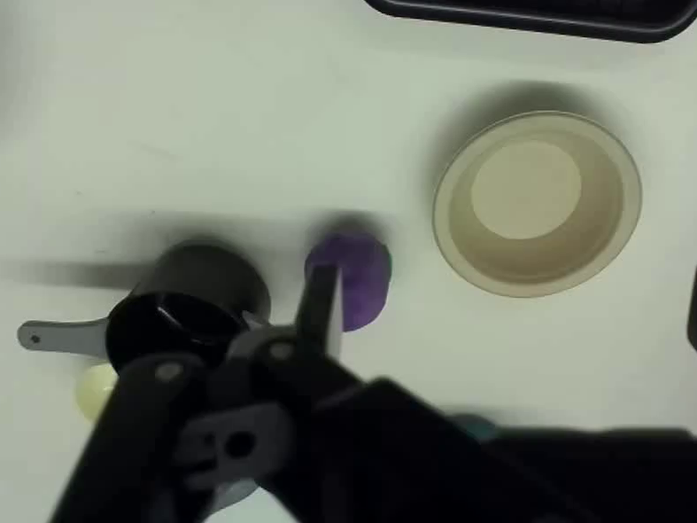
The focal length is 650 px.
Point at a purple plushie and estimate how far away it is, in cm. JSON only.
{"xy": [352, 251], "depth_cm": 49.6}
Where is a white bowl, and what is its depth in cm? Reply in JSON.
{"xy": [537, 206], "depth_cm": 52.7}
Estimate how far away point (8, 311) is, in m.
0.573
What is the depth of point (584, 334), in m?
0.591
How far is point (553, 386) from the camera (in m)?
0.620
